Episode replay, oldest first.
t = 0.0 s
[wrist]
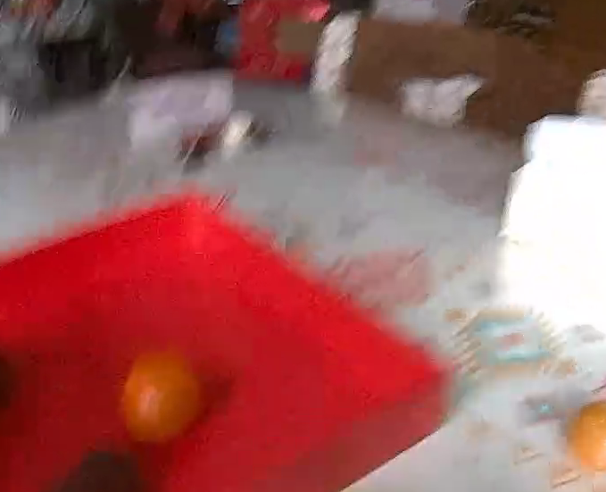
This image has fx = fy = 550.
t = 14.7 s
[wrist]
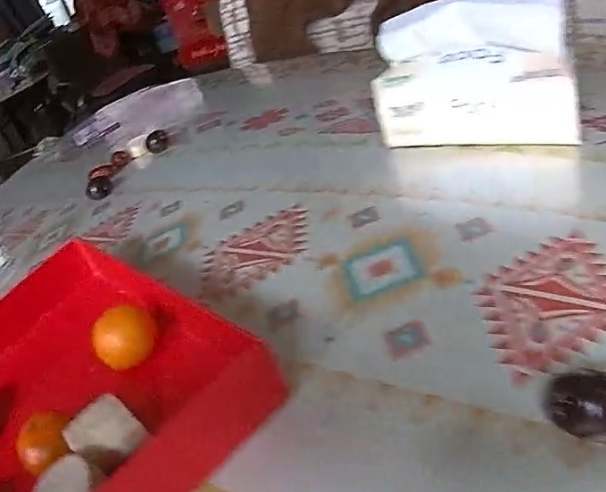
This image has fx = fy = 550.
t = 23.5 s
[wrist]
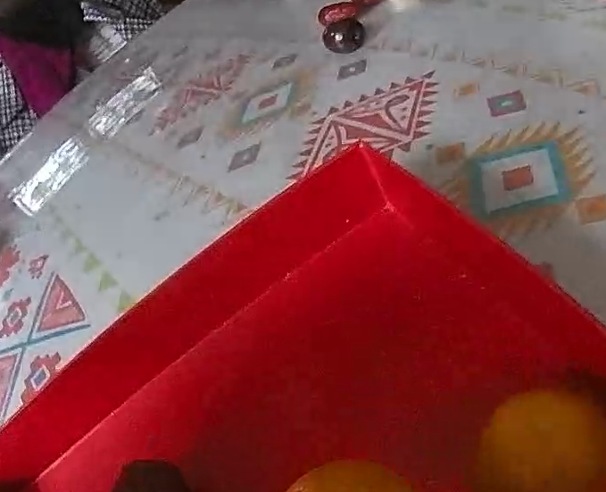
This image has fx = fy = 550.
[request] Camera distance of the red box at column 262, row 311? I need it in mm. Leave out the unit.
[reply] 211
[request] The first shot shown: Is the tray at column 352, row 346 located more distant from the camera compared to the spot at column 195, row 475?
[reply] Yes.
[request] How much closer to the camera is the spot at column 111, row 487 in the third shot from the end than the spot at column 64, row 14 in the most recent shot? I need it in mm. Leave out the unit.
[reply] 731
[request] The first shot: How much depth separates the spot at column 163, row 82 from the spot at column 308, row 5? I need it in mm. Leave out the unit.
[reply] 1748
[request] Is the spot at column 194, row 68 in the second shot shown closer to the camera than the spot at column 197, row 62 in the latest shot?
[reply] No.
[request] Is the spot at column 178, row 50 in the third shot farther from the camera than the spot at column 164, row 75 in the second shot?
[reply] No.
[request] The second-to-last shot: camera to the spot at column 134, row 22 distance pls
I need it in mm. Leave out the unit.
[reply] 3344
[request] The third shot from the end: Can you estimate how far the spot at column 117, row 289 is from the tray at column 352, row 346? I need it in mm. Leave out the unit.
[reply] 150
